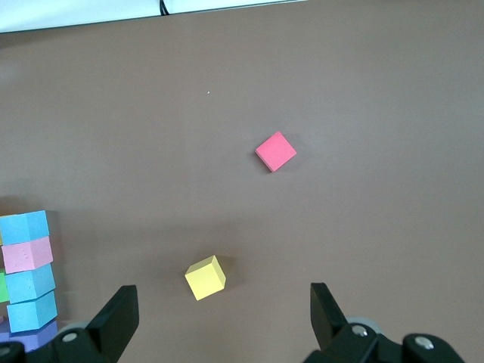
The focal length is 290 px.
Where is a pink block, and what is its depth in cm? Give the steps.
Pixel: (26, 256)
Opposite edges: (24, 243), (30, 269)
Apparent size = sqrt((30 - 24)^2 + (269 - 243)^2) = 27 px
Actual size: about 5.8 cm
Distance from the camera = focal length * actual size / apparent size = 290 * 5.8 / 27 = 62.3 cm
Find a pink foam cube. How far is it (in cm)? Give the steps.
Pixel: (276, 151)
Opposite edges: (264, 161), (288, 141)
Apparent size = sqrt((288 - 264)^2 + (161 - 141)^2) = 31 px
Actual size: about 6.2 cm
Distance from the camera = focal length * actual size / apparent size = 290 * 6.2 / 31 = 58.0 cm
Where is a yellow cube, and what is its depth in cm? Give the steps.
Pixel: (206, 276)
Opposite edges: (198, 262), (213, 293)
Apparent size = sqrt((213 - 198)^2 + (293 - 262)^2) = 34 px
Actual size: about 7.1 cm
Distance from the camera = focal length * actual size / apparent size = 290 * 7.1 / 34 = 60.6 cm
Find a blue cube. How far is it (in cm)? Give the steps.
Pixel: (19, 228)
Opposite edges: (21, 214), (25, 241)
Apparent size = sqrt((25 - 21)^2 + (241 - 214)^2) = 27 px
Actual size: about 5.7 cm
Distance from the camera = focal length * actual size / apparent size = 290 * 5.7 / 27 = 61.2 cm
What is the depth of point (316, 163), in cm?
64.5
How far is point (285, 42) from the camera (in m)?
0.638
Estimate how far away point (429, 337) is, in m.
0.097
